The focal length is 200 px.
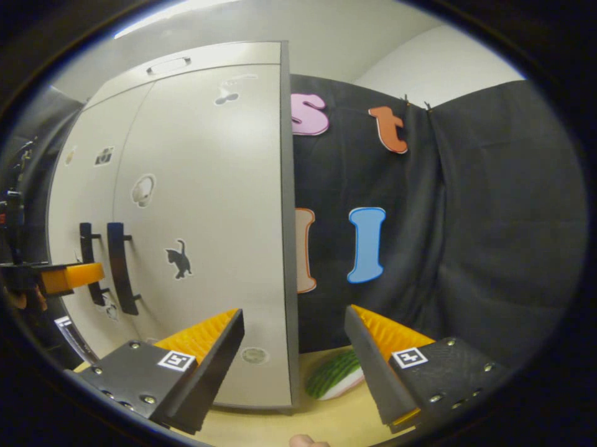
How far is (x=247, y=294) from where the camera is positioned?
23.7cm

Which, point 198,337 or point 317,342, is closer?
point 198,337

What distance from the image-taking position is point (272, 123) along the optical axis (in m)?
0.250

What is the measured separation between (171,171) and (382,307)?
84.9 cm

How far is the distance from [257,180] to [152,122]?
0.219m

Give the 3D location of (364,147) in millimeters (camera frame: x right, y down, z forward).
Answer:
(249, -327, 673)

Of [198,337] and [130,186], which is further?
[130,186]

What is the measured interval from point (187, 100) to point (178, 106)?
0.019 meters

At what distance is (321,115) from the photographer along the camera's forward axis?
0.639 m

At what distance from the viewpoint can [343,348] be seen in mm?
566

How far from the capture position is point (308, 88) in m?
0.660

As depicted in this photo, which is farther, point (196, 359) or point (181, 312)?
point (181, 312)

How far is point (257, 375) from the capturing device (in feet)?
0.772

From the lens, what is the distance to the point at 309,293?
0.633 m

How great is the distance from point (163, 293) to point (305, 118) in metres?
0.707

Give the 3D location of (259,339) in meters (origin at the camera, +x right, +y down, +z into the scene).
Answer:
(-0.056, 0.190, 0.238)

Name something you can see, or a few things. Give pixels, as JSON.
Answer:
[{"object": "yellow wooden table", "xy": [267, 428]}]

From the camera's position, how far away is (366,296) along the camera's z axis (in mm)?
683
